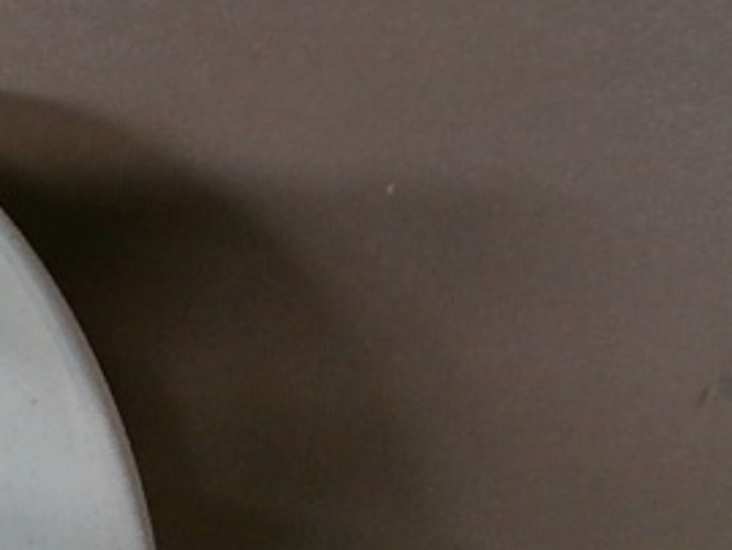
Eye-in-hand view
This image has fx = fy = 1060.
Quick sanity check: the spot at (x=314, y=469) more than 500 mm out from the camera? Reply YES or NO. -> NO.
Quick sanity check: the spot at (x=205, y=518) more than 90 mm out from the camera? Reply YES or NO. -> YES.
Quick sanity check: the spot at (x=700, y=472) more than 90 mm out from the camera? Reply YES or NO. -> YES.
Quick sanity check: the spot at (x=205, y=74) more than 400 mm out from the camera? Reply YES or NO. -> NO.
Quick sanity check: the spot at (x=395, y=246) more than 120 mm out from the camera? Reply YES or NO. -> YES.
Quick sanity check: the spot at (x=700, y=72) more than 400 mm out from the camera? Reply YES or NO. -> NO.
